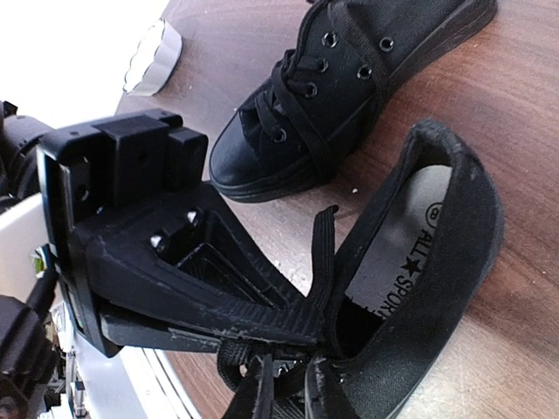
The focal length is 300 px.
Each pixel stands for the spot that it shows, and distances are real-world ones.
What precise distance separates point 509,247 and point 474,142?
6.0cm

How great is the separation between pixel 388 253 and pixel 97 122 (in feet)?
0.429

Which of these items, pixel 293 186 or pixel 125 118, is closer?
pixel 125 118

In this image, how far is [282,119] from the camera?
171mm

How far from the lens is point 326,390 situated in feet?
0.222

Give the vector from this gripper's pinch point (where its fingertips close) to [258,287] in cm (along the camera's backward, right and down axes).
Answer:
(-1.8, -1.1, -2.4)

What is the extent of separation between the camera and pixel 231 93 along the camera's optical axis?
291 mm

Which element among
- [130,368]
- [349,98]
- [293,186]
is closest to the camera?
[349,98]

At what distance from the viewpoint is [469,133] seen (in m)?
0.141

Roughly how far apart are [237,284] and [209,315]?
34 mm

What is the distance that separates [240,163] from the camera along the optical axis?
0.190 meters

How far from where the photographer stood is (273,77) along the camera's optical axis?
0.564ft

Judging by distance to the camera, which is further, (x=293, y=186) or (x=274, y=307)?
(x=293, y=186)

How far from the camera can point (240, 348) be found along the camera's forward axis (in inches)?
3.58

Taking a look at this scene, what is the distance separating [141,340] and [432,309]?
0.349 ft

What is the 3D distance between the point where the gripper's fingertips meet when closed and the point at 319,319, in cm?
2.0

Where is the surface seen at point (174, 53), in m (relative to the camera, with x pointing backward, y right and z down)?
(-0.396, -0.170, -0.239)

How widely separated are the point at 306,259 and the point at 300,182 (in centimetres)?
5.3

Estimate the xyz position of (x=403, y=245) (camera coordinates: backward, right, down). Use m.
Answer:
(-0.128, 0.055, 0.017)

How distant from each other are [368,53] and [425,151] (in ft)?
0.219

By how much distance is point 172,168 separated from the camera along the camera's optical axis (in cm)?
11.2

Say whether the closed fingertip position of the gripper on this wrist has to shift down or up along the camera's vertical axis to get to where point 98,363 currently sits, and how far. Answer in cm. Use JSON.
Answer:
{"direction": "down", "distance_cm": 27.7}

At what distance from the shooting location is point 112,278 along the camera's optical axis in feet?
0.253

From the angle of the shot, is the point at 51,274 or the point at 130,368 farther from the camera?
the point at 130,368

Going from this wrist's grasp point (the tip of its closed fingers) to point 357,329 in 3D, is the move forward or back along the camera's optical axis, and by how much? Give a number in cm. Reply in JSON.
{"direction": "forward", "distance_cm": 2.9}

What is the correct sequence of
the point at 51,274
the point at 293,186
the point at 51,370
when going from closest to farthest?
the point at 51,370, the point at 51,274, the point at 293,186

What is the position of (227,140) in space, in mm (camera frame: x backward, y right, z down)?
(-202, -39, -47)
